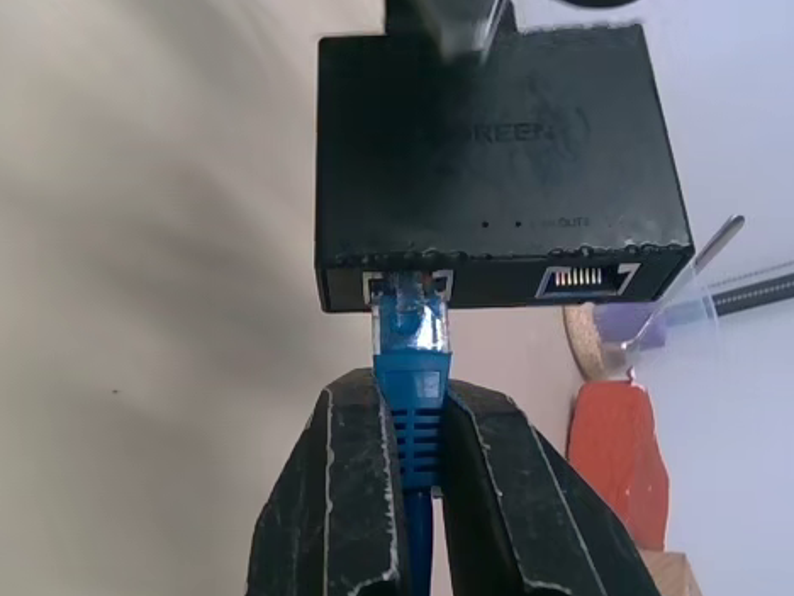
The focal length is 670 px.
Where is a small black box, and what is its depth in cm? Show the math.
Pixel: (520, 170)
Edges: (318, 175), (672, 162)
Span in the image = √((672 − 318)² + (175 − 162)²) = 354 px
Physical span ≈ 6.0 cm
Distance = focal length × physical span / span in the image = 670 × 6.0 / 354 = 11.4 cm
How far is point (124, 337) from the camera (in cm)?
16.7
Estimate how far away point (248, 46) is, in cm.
26.3
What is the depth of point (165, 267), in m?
0.187
